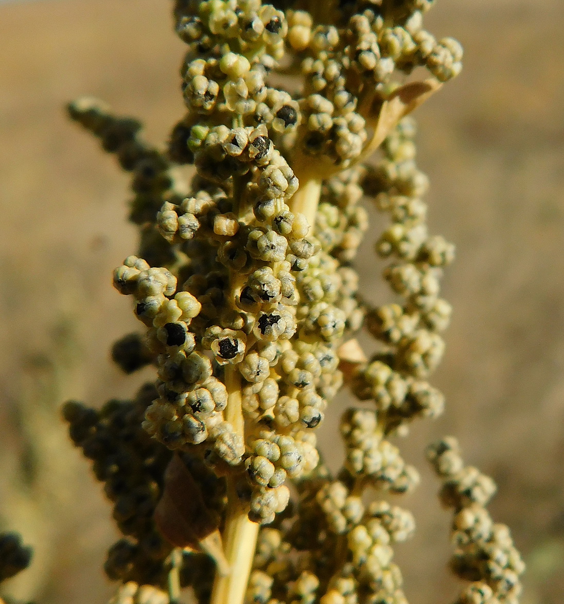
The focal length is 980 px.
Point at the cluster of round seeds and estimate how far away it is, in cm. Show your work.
Position in the image: (410, 285)
Edge pixels: (406, 118), (406, 419)
Size in pixels = 419 - 118 = 301 px
True size ≈ 1.8 cm
Depth = focal length × true size / size in pixels = 980 × 1.8 / 301 = 5.9 cm
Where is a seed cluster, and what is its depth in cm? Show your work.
Position in the image: (133, 484)
Edge pixels: (111, 400), (152, 598)
Size in pixels = √((152 - 111)² + (598 - 400)²) = 202 px
True size ≈ 1.2 cm
Depth = focal length × true size / size in pixels = 980 × 1.2 / 202 = 5.8 cm
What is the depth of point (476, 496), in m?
0.060
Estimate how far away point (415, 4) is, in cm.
5.2
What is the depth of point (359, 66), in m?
0.052
